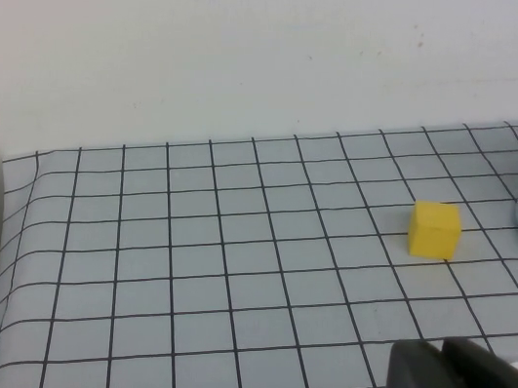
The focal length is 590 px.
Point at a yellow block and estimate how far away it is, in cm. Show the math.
Position in the image: (434, 233)
Edges: (430, 258), (439, 203)
Size in the image = √((439 − 430)² + (258 − 203)²) = 56 px
Physical size ≈ 5.5 cm
Depth = focal length × physical size ÷ size in the image = 590 × 5.5 ÷ 56 = 57.9 cm
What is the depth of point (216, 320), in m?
0.538
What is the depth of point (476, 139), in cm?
76.5
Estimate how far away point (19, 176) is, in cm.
74.0
